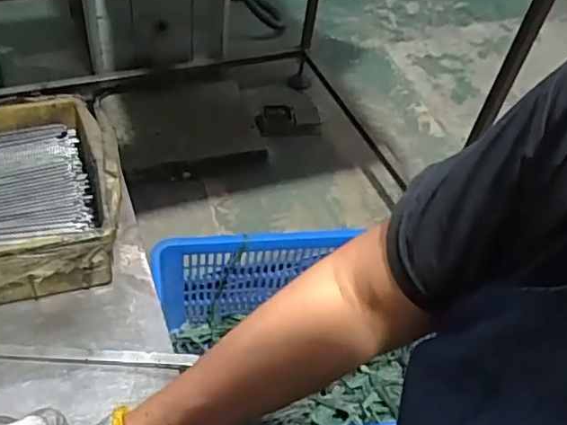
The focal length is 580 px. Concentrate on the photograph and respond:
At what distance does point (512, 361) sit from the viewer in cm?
25.6

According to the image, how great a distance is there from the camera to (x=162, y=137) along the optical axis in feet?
5.500

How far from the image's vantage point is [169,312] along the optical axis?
1.203 meters

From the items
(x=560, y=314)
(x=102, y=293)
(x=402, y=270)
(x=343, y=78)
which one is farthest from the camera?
(x=343, y=78)

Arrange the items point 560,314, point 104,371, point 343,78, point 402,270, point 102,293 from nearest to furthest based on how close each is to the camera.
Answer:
point 560,314
point 402,270
point 104,371
point 102,293
point 343,78

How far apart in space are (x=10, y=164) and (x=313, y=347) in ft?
1.026

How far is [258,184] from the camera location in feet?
5.207

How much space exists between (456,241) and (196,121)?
1.488m

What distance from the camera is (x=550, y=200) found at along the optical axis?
0.260m

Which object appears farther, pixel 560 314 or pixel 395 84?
pixel 395 84

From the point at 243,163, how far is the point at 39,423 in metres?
1.273

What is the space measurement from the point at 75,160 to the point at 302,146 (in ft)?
3.853

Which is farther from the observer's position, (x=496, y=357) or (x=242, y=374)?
(x=242, y=374)

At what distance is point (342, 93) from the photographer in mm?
1893

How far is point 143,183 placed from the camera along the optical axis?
1.525 m

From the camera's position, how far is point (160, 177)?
5.062 ft

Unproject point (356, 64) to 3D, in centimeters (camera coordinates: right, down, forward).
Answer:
(23.3, -48.6, 197.6)

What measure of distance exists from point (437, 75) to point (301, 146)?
618 millimetres

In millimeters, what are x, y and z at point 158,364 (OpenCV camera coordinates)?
(-101, 122, 449)

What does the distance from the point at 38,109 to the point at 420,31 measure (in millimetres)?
1823

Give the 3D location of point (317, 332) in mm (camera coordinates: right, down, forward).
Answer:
(22, 82, 386)

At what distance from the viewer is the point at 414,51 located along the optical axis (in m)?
2.055
